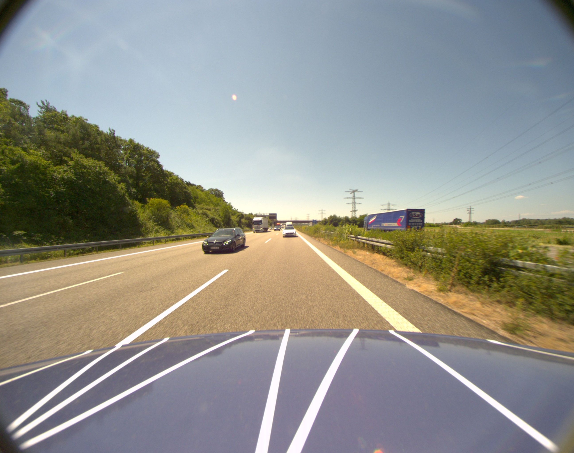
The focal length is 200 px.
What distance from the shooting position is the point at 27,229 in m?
13.9

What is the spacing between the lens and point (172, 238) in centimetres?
2587

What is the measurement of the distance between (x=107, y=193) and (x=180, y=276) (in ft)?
59.8

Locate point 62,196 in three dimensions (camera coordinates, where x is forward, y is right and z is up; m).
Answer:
(16.01, -17.91, 2.52)

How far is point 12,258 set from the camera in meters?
9.70

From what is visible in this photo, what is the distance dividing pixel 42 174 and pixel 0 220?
4030 mm

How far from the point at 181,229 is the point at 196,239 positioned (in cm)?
641

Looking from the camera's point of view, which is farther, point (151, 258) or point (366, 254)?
point (151, 258)

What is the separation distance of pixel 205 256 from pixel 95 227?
1467 cm

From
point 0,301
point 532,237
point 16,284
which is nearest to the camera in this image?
point 0,301

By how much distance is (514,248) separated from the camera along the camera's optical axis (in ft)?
12.9

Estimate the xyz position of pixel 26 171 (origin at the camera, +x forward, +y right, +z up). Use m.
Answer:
(14.78, -19.20, 4.17)

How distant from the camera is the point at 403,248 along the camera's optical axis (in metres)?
7.11

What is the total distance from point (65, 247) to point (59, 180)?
7.82 metres

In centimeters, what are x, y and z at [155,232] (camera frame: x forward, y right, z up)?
(2546, -1675, -43)

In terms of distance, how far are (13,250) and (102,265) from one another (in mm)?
7747

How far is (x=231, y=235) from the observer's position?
556 inches

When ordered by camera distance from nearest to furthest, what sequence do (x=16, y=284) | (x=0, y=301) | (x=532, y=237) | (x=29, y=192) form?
(x=0, y=301) → (x=16, y=284) → (x=29, y=192) → (x=532, y=237)

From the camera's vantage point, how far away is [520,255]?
12.4ft

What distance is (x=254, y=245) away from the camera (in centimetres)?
1713

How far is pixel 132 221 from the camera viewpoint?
2338 cm

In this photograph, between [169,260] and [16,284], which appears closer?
[16,284]

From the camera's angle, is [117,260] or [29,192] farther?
[29,192]
